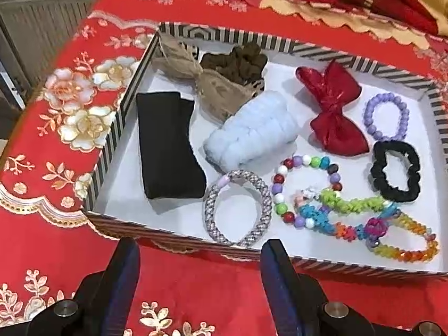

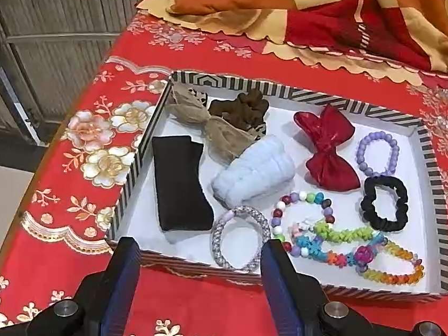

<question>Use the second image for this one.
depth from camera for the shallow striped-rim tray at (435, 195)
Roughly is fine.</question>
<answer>0.30 m</answer>
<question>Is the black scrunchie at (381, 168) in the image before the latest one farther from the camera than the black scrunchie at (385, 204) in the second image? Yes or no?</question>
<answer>No</answer>
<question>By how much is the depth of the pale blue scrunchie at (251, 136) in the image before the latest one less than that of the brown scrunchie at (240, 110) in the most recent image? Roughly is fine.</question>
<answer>0.11 m</answer>
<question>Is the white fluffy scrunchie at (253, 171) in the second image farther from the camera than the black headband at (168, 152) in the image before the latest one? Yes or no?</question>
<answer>Yes</answer>
